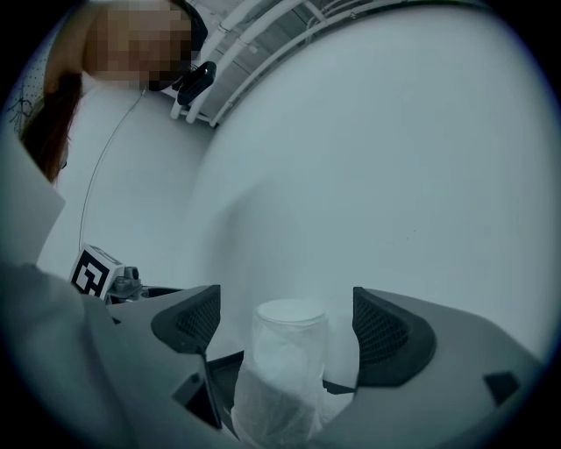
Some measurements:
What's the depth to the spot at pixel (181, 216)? about 94.0 centimeters
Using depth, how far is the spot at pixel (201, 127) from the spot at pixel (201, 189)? about 112.5 centimeters
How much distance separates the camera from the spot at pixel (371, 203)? about 12.6 centimeters
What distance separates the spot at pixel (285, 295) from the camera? about 16.9 centimeters
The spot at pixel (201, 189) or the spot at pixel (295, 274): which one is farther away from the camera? the spot at pixel (201, 189)
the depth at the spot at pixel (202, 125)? about 120.8 centimeters
